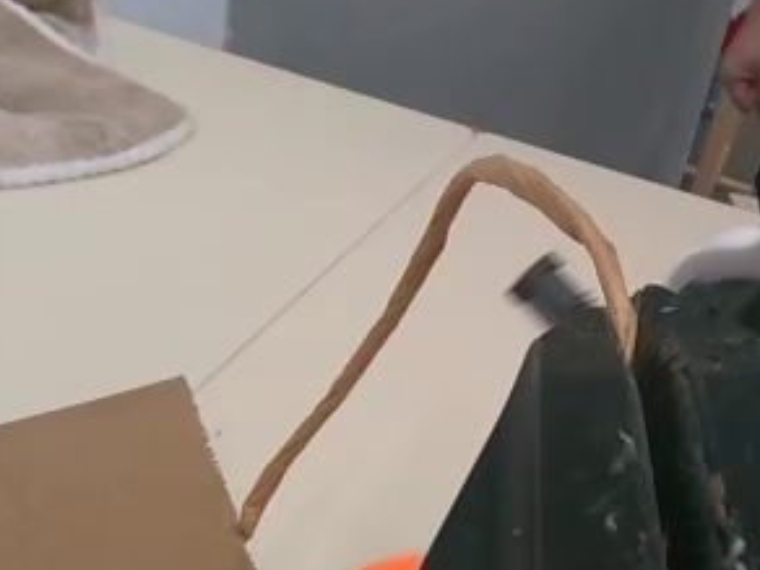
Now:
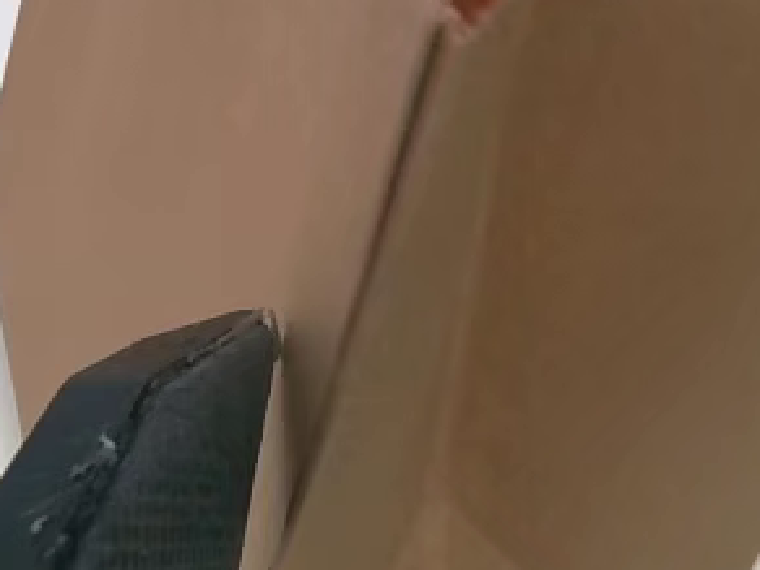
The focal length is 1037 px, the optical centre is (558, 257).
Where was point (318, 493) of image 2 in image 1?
out of view
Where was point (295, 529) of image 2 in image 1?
out of view
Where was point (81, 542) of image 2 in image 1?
on the gripper
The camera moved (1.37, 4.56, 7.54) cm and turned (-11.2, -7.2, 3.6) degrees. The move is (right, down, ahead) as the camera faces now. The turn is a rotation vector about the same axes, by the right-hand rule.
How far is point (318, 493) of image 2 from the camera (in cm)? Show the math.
Match in image 1: out of view, so can't triangulate
Estimated depth: about 10.0 cm
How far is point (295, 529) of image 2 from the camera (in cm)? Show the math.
Match in image 1: out of view, so can't triangulate
Estimated depth: about 9.9 cm
